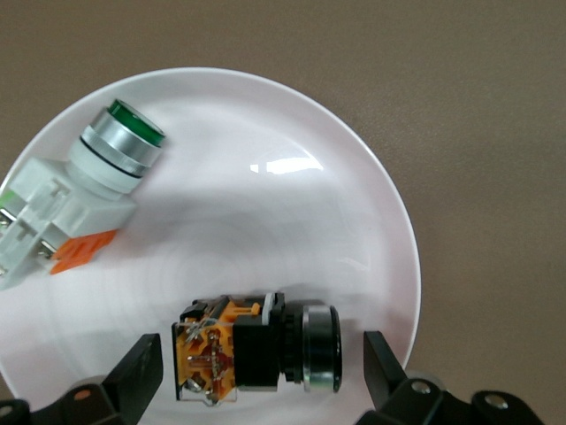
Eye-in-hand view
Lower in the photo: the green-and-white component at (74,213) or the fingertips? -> the fingertips
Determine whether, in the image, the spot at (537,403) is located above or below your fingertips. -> below
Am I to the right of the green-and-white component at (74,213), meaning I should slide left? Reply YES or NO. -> YES
